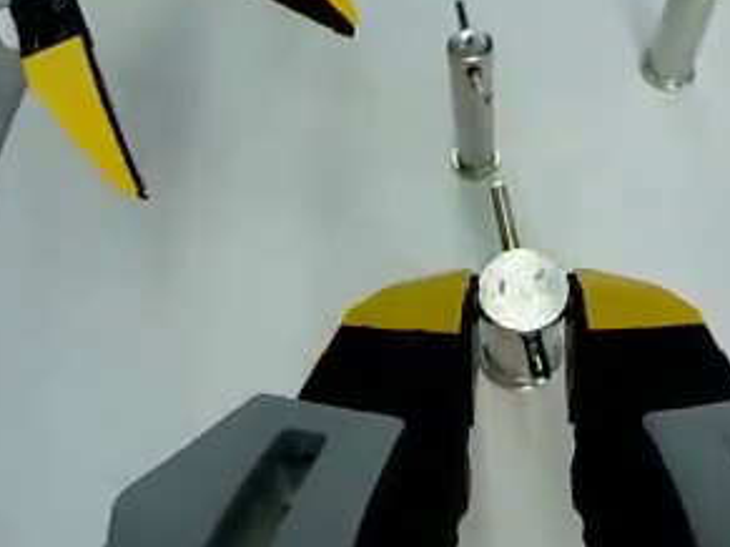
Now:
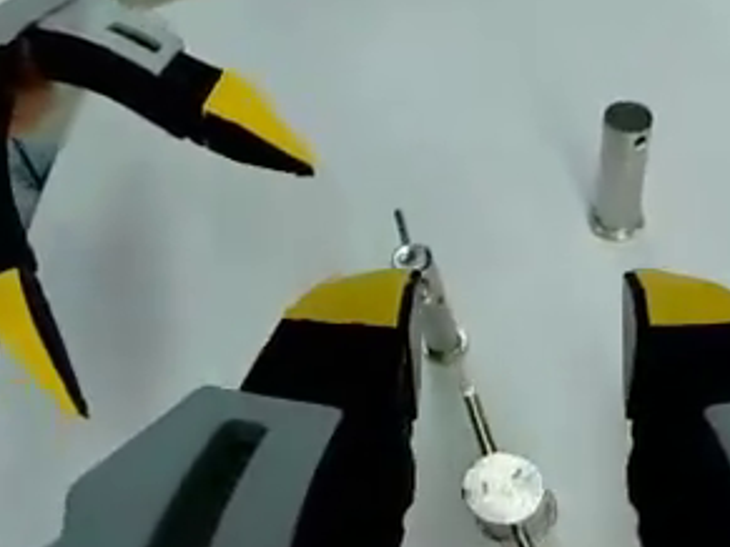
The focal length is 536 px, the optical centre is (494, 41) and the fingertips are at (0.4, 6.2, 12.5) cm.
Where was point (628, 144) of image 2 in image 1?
out of view
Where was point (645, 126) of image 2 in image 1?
out of view
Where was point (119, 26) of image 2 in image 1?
out of view
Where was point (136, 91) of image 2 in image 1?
out of view
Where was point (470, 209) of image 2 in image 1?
[525, 37]
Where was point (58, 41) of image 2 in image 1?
out of view
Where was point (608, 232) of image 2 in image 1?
[659, 79]
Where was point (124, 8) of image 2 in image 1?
out of view
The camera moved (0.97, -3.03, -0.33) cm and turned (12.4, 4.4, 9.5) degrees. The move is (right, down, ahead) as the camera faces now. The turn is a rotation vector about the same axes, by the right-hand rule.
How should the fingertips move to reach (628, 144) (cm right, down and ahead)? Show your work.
Match in image 1: out of view, so can't triangulate
Estimated depth ~ 19.8 cm
Right of the camera ~ 5.1 cm
Down from the camera ~ 3.9 cm
Offset = (right, down, depth) - fingertips = (5.1, 3.9, 19.8) - (0.4, 6.2, 12.5) = (4.7, -2.3, 7.3) cm
Is that point where the fingertips would close? no
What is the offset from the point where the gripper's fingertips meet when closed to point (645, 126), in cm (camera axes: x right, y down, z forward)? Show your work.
Match in image 1: out of view, so can't triangulate
Estimated depth ~ 19.7 cm
Right of the camera ~ 5.8 cm
Down from the camera ~ 3.3 cm
Offset = (right, down, depth) - fingertips = (5.8, 3.3, 19.7) - (0.4, 6.2, 12.5) = (5.4, -2.9, 7.2) cm
Is that point where the fingertips would close? no
